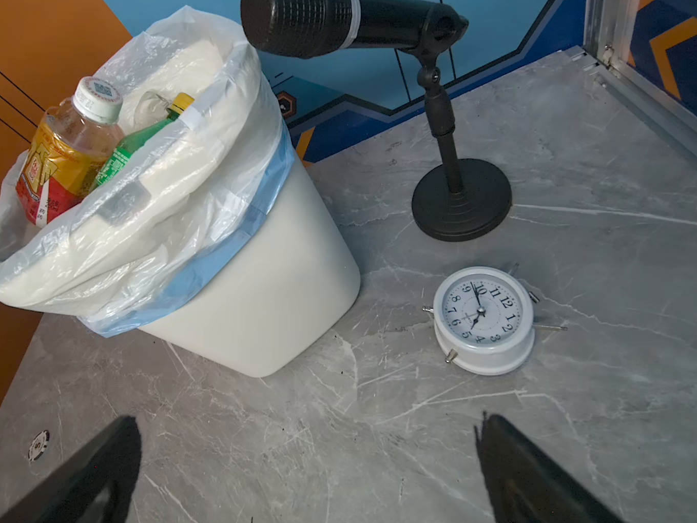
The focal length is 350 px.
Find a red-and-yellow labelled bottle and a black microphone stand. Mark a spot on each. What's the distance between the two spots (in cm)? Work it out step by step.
Red-and-yellow labelled bottle: pixel (62, 166), depth ≈ 26.7 cm
Black microphone stand: pixel (461, 203), depth ≈ 41.1 cm
Gap in the image plane ≈ 37.2 cm
Depth gap = 41.1 - 26.7 = 14.4 cm
Straight-line distance = √(gap in the image plane² + depth gap²) = √(37.2² + 14.4²) = 39.9 cm
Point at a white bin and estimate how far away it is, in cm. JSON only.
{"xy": [264, 299], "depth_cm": 31.6}
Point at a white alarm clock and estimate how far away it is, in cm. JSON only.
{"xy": [483, 321], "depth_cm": 31.3}
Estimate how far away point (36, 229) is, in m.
0.30
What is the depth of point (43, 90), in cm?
52.7
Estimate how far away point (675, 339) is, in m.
0.28
